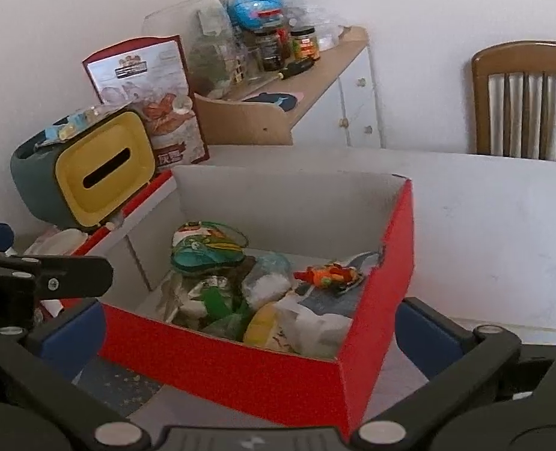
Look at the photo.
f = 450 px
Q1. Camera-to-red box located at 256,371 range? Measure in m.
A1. 0.290 m

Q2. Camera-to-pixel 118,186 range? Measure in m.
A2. 0.643 m

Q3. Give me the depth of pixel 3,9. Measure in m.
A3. 0.580 m

